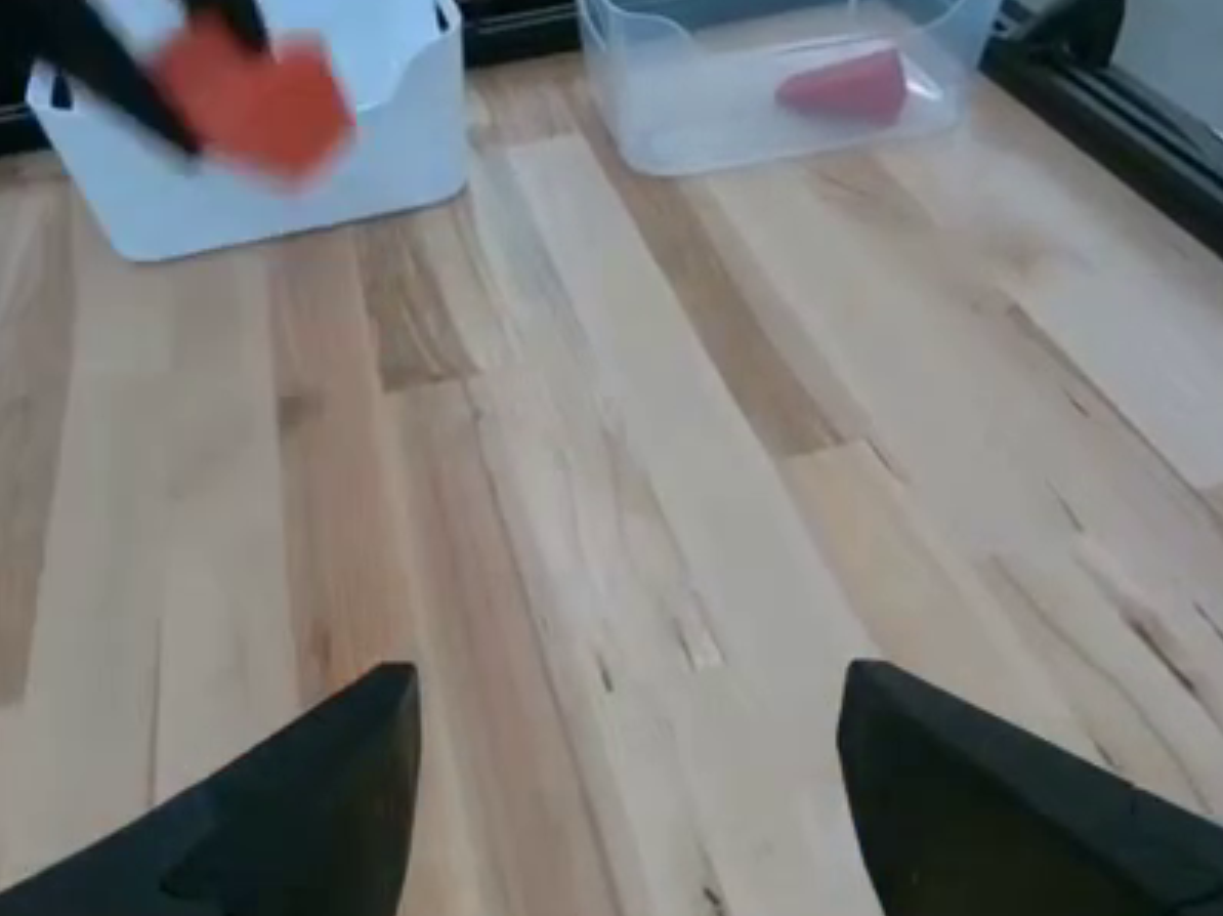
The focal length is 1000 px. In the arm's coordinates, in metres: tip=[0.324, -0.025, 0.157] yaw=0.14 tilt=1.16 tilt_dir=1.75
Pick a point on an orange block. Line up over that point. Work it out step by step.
Orange block: at (259, 102)
Spot straight below the gripper: below the picture
Error right in the picture ≈ -0.094 m
Error up in the picture ≈ 0.231 m
Picture right, in the arm's axes = (cos(yaw), sin(yaw)) = (cos(0.14), sin(0.14)) = (0.990, 0.140)
Picture up, in the arm's axes = (-sin(yaw), cos(yaw)) = (-0.140, 0.990)
Move = error right × picture right + error up × picture up = -0.094 × (0.990, 0.140) + 0.231 × (-0.140, 0.990) = (-0.125, 0.216) m
Goal = tip + move = (0.324, -0.025) + (-0.125, 0.216) = (0.199, 0.191) m
Distance to move = √((-0.125)² + 0.216²) = 0.250 m
Lined up to begin with (within 0.02 m)? 0.250 ≥ 0.02, so no
